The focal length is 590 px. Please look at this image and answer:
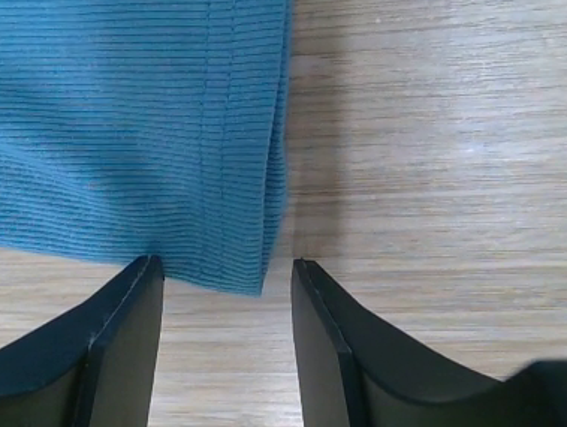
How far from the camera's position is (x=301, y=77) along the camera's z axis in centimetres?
13.4

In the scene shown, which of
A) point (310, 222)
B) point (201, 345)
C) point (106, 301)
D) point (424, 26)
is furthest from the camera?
point (201, 345)

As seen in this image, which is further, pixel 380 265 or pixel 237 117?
pixel 380 265

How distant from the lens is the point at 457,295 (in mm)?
158

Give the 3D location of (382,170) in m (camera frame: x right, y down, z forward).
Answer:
(0.023, -0.010, 0.143)

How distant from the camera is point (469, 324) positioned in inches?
6.37

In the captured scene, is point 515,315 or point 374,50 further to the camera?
point 515,315

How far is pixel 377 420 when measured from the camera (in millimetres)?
65

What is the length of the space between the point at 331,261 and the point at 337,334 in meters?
0.061

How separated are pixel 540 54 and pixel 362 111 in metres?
0.039

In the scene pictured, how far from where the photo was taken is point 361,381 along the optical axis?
2.99 inches

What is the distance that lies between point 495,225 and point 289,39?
68 mm

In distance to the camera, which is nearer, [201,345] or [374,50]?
[374,50]

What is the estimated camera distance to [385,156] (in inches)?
5.57

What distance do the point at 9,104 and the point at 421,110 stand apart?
3.75 inches

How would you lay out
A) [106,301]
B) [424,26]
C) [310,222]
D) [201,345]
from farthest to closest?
[201,345] → [310,222] → [424,26] → [106,301]

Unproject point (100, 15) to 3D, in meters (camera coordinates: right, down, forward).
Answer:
(-0.040, -0.043, 0.125)

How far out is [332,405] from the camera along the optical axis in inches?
3.49

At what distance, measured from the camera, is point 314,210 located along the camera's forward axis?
5.86 inches

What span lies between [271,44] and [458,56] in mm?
41

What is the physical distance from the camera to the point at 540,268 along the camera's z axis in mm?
153

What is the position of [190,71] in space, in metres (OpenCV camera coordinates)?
(-0.021, -0.032, 0.129)

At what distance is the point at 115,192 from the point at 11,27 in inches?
1.75
